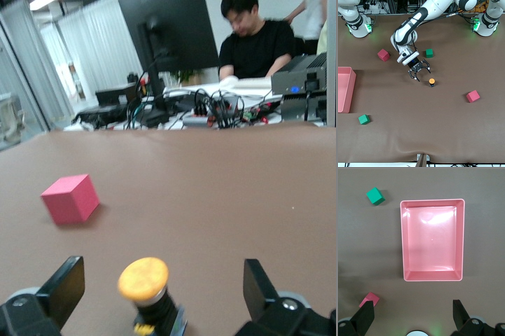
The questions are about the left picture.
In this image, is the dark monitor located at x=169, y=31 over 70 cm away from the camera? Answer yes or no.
Yes
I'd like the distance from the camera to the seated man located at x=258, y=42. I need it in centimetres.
147.6 cm, roughly.
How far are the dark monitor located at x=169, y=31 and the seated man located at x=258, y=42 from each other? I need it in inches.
Approximately 29.8 in.
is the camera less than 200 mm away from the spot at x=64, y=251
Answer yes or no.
No
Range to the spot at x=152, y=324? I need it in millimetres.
I'd say 211 mm.
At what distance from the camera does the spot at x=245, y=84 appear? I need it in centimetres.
112.3 cm from the camera.
